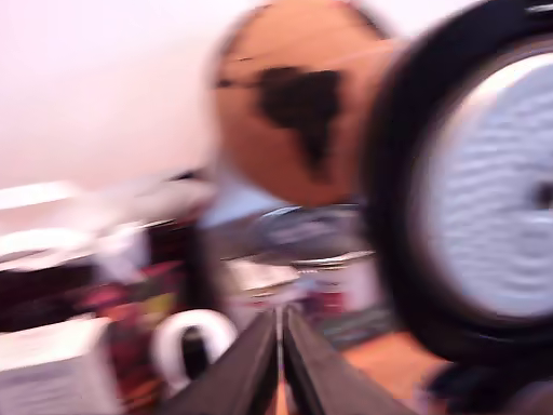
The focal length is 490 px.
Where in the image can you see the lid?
(493, 176)

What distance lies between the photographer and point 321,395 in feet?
0.280

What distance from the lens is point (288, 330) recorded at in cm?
11.5

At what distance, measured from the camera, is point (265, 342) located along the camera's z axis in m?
0.108

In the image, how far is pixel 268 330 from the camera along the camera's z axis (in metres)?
0.114

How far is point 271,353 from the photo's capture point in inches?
4.28

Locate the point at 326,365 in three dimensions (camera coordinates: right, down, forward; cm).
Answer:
(1.0, 3.1, 9.6)

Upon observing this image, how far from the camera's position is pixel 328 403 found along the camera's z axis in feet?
0.271

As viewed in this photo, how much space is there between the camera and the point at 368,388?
0.088 m

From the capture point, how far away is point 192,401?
0.275ft
